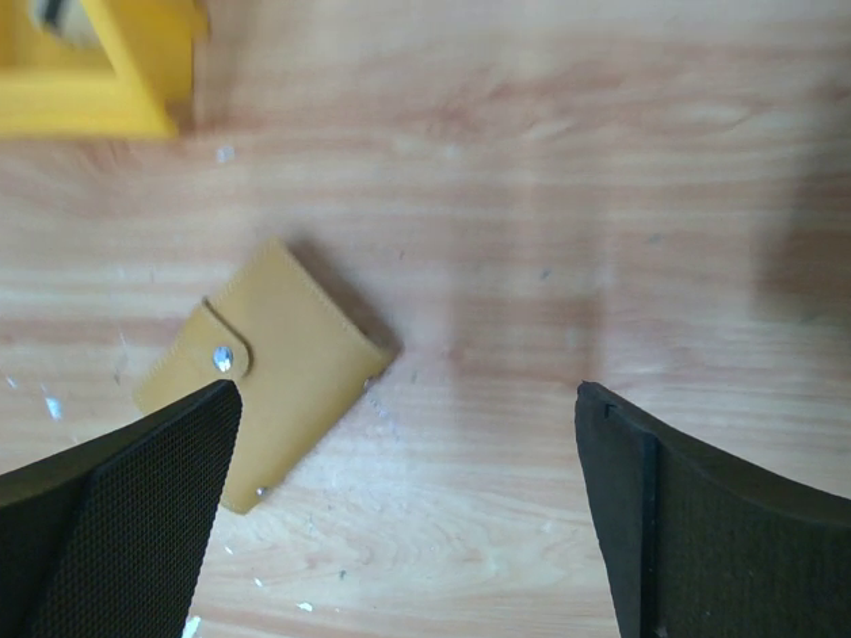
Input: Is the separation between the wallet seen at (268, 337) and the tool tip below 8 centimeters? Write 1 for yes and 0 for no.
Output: 0
